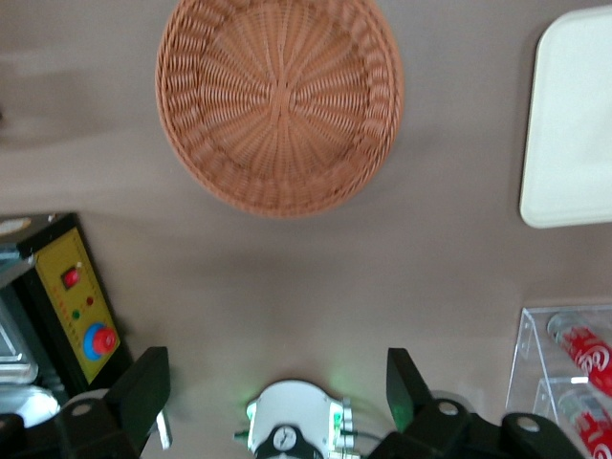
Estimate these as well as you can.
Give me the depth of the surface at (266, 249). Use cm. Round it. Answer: 58 cm
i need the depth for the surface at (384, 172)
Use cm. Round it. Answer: 52 cm
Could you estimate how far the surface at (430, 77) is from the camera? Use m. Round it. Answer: 0.46 m
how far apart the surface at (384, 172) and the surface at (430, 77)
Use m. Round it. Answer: 0.13 m
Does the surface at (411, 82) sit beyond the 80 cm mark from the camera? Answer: No
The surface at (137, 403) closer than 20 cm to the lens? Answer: Yes
